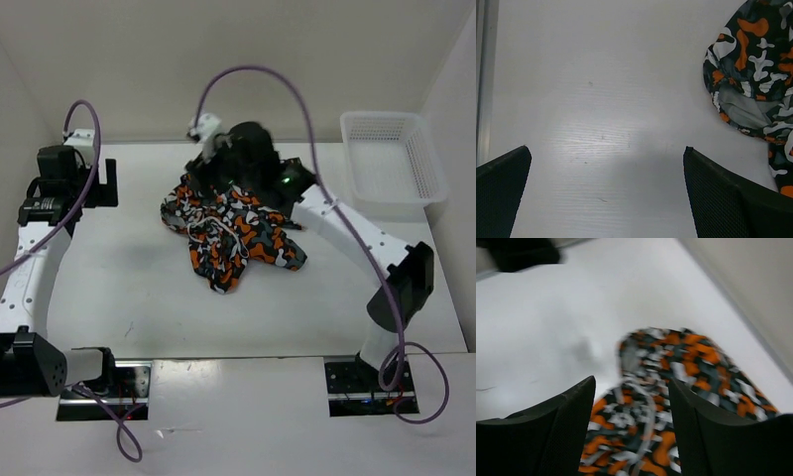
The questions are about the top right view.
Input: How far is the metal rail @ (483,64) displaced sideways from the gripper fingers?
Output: left: 21.0 cm
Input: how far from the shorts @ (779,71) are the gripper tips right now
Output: about 31.2 cm
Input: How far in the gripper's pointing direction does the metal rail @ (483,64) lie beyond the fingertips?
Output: about 26.0 cm
